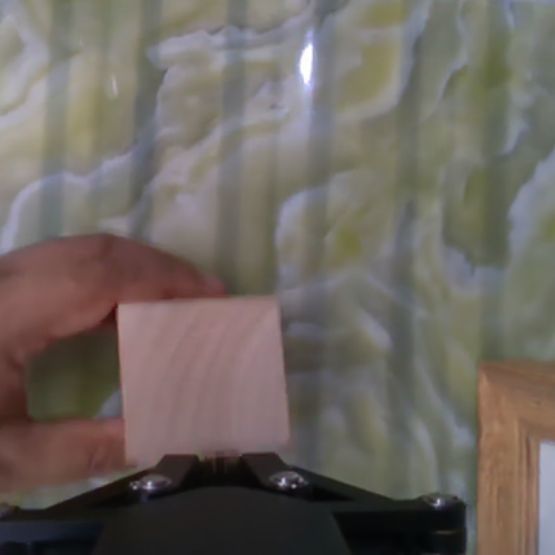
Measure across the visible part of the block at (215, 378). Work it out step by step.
Actual size ≈ 4.4 cm
Edges: (123, 386), (284, 373)
Apparent size = √((284 − 123)² + (386 − 373)²) = 162 px
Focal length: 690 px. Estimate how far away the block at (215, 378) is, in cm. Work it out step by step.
Depth = focal length × actual size ÷ apparent size = 690 × 4.4 ÷ 162 = 18.7 cm
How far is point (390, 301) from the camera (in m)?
0.31
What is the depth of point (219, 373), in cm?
19.1
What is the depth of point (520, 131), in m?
0.32
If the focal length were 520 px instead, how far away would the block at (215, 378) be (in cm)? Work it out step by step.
Depth = focal length × actual size ÷ apparent size = 520 × 4.4 ÷ 162 = 14.1 cm
